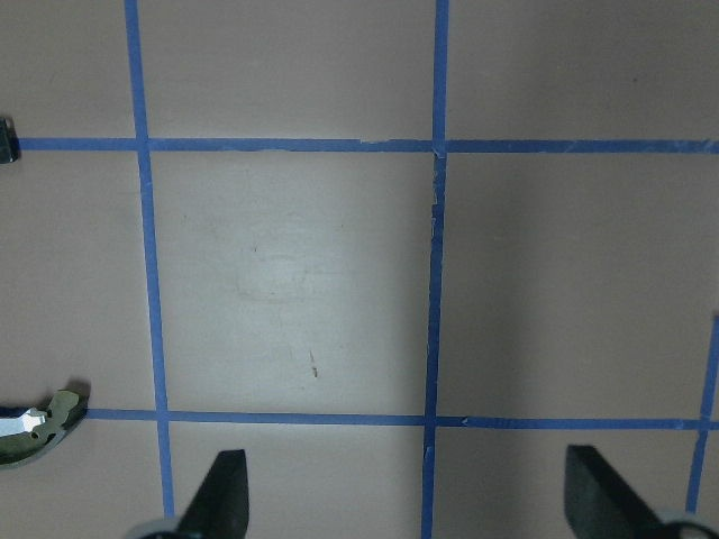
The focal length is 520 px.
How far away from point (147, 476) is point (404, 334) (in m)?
0.276

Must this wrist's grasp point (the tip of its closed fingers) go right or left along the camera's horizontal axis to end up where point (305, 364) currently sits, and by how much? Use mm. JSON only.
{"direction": "left", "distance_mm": 63}

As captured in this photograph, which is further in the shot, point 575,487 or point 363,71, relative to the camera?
point 363,71

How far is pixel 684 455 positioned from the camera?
46.5 cm

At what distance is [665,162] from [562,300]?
135mm

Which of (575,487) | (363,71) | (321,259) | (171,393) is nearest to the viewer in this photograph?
(575,487)

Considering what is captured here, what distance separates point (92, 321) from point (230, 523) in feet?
1.265

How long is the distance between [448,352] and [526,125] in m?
0.197

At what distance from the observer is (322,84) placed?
1.343ft

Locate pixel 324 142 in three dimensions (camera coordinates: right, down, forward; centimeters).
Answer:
(-3.1, -10.4, 41.8)

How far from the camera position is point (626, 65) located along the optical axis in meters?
0.400

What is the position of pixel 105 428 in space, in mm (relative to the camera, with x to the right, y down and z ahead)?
(-235, 143, 475)

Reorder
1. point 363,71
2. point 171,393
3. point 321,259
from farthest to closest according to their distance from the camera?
point 171,393 → point 321,259 → point 363,71

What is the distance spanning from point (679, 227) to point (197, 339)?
1.361ft

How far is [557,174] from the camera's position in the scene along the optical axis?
418mm

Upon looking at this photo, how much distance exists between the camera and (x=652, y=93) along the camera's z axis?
1.324 feet

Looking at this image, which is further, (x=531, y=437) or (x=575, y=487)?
(x=531, y=437)

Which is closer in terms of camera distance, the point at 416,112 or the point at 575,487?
the point at 575,487

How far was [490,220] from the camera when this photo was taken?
16.82 inches

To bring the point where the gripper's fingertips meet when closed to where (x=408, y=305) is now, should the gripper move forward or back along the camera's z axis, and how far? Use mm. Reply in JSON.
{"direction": "forward", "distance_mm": 284}

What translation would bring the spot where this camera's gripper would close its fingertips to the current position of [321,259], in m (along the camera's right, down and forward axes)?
(-0.047, -0.067, 0.278)

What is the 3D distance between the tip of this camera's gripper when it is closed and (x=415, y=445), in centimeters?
32.7

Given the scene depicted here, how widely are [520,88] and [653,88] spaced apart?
10.2 cm

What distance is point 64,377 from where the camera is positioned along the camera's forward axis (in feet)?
1.530

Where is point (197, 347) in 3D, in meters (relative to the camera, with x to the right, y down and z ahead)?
(-0.145, 0.067, 0.457)

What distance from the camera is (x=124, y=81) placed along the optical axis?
41.3cm

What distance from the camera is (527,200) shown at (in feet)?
1.388
